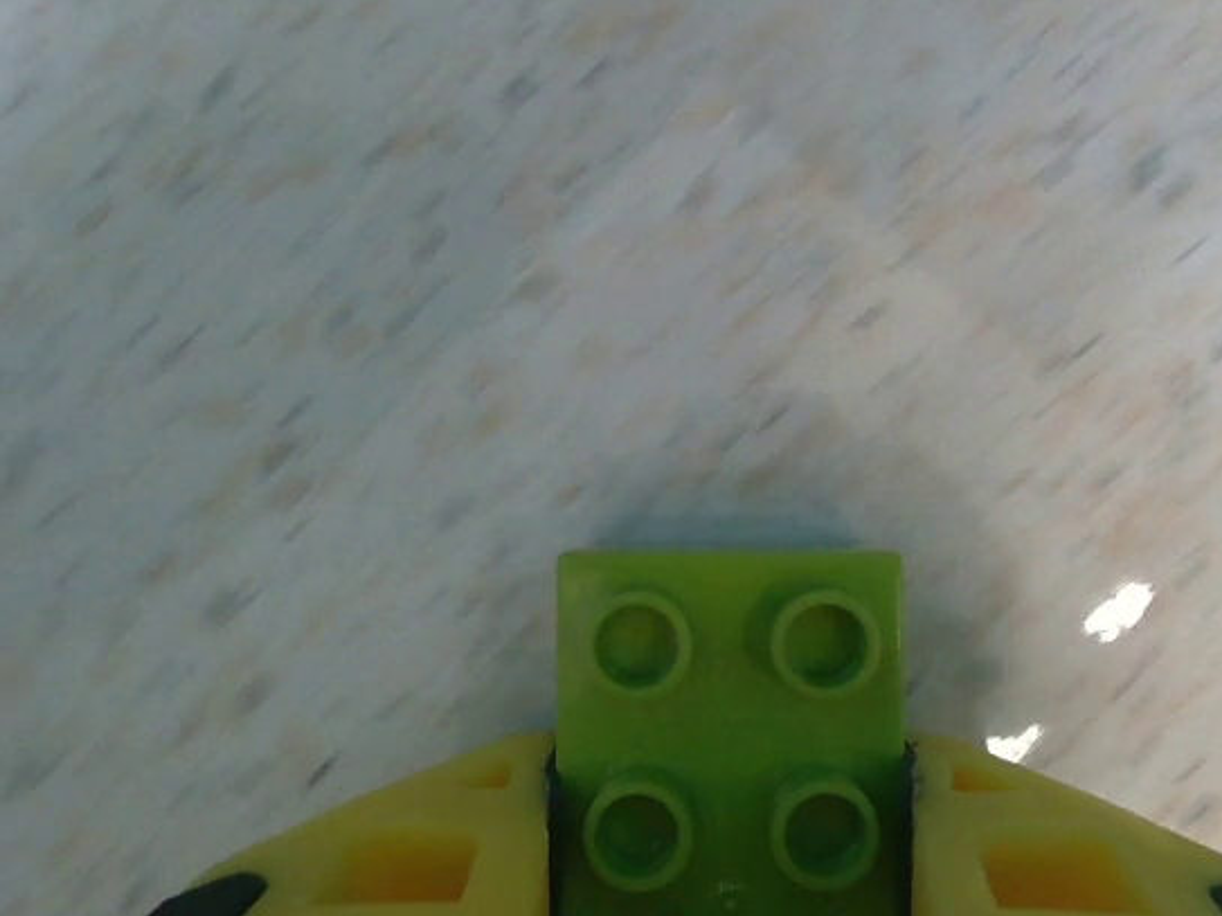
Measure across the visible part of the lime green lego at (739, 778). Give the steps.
True size ≈ 3.1 cm
Opposite edges: (561, 778), (908, 778)
Size in pixels = 908 - 561 = 347 px
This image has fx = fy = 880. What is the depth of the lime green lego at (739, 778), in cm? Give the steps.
Distance from the camera = focal length · true size / size in pixels = 880 · 3.1 / 347 = 7.9 cm
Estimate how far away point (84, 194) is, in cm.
9.9
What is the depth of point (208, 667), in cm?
9.7
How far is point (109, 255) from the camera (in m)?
0.099
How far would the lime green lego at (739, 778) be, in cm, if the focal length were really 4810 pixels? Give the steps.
Distance from the camera = focal length · true size / size in pixels = 4810 · 3.1 / 347 = 43.0 cm
